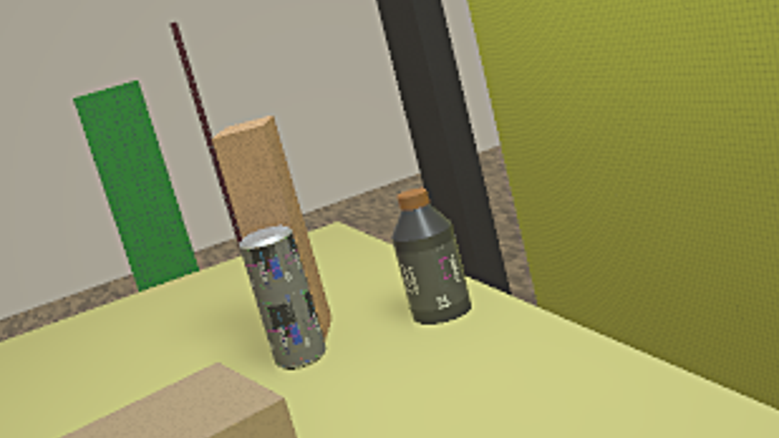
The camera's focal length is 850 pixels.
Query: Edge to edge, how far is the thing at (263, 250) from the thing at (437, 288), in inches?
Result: approx. 3.7 in
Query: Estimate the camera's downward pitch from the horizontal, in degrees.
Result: approx. 14 degrees
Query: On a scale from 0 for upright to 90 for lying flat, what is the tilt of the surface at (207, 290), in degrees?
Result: approx. 90 degrees
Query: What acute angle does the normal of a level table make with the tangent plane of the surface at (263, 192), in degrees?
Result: approx. 0 degrees
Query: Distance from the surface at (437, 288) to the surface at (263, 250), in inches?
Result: approx. 6.9 in
